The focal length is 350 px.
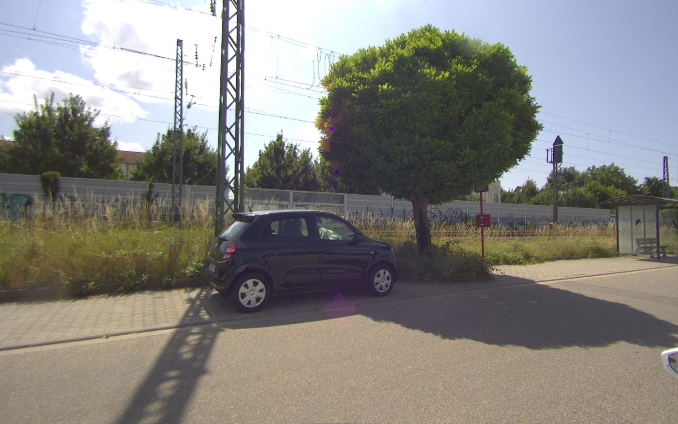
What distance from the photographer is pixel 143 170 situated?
27060mm

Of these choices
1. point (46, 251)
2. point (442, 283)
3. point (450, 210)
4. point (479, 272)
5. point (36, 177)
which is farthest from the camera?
point (450, 210)

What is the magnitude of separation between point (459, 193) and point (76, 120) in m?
26.3

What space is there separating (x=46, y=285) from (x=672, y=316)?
1065 cm

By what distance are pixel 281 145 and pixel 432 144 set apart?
25.1 metres

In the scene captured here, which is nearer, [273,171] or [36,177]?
[36,177]

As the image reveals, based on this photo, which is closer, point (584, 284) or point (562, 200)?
point (584, 284)

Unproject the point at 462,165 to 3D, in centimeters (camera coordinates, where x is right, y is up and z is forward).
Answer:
(278, 108, 799)

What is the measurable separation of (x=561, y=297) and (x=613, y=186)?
3288 inches

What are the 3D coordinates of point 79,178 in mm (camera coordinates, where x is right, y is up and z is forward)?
(-16053, 2089, 21319)

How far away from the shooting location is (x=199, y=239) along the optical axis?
808 cm

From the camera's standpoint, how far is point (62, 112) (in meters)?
23.6

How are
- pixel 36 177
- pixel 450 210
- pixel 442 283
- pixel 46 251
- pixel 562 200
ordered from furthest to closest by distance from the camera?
pixel 562 200, pixel 450 210, pixel 36 177, pixel 442 283, pixel 46 251

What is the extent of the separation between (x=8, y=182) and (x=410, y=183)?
77.1 ft

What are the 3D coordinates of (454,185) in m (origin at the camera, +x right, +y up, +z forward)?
(2.77, 0.69, 8.53)

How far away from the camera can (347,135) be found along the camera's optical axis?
8.32m

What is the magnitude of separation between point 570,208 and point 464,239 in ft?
140

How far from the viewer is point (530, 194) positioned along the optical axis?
78.5 meters

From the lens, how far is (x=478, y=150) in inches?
305

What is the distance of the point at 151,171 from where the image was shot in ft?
83.8

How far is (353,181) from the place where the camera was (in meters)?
9.31

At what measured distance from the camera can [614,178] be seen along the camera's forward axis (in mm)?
69715
